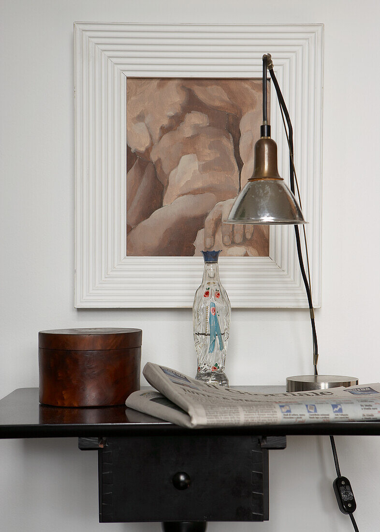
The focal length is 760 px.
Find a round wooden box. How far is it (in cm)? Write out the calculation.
Location: (88, 366)
Edges: (39, 373), (140, 360)
Apparent size = √((140 - 39)² + (373 - 360)²) = 102 px
Real size ≈ 19.4 cm
Distance = focal length · real size / apparent size = 760 · 19.4 / 102 = 144.5 cm
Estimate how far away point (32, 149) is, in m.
1.721
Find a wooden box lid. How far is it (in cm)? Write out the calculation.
Location: (90, 339)
Edges: (38, 340), (141, 338)
Apparent size = √((141 - 38)² + (340 - 338)²) = 103 px
Real size ≈ 19.7 cm
Distance = focal length · real size / apparent size = 760 · 19.7 / 103 = 145.4 cm
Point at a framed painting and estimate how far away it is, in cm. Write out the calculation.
Location: (189, 161)
Edges: (170, 306), (206, 25)
Apparent size = √((206 - 170)² + (306 - 25)²) = 283 px
Real size ≈ 63.8 cm
Distance = focal length · real size / apparent size = 760 · 63.8 / 283 = 171.3 cm
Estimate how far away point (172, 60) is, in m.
1.713
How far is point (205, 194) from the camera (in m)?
1.714
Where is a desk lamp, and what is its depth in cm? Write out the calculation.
Location: (282, 211)
Edges: (263, 56), (316, 389)
Apparent size = √((316 - 263)² + (389 - 56)²) = 337 px
Real size ≈ 63.0 cm
Distance = focal length · real size / apparent size = 760 · 63.0 / 337 = 142.1 cm
